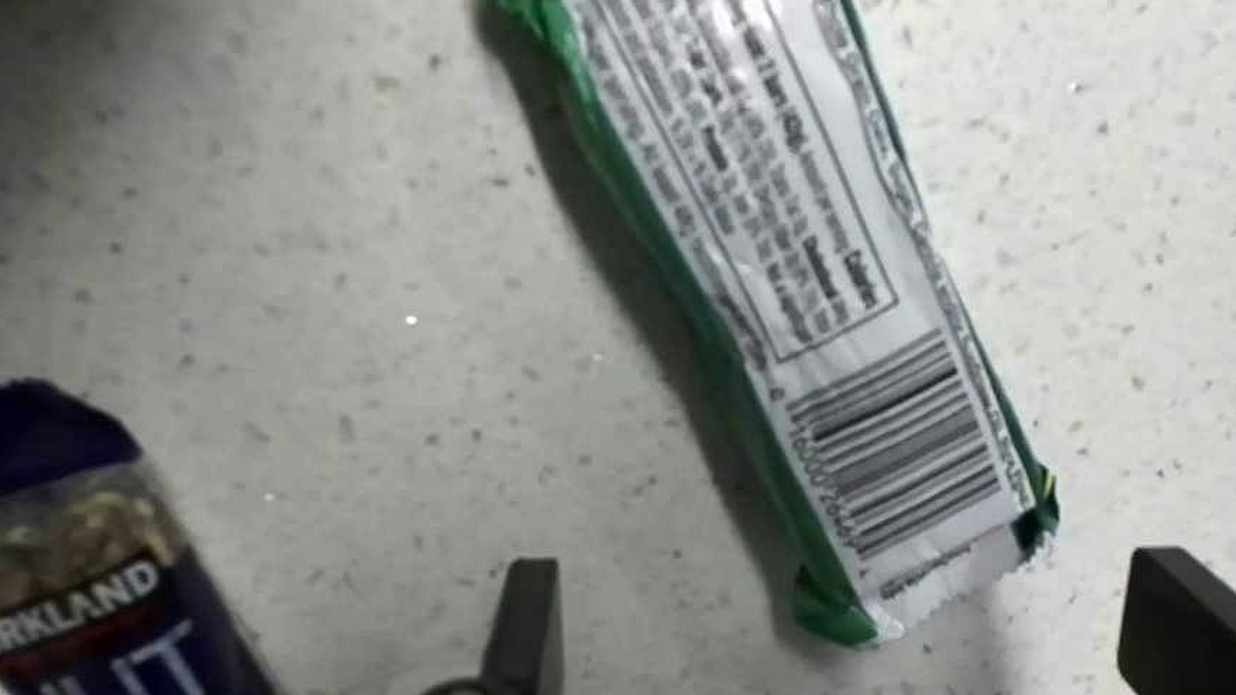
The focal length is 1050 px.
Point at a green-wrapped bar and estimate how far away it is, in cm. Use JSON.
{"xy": [787, 318], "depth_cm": 14.7}
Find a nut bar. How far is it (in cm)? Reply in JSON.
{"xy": [76, 606], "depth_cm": 15.0}
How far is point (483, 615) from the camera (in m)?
0.186
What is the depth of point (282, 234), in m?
0.155
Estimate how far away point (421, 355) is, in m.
0.166
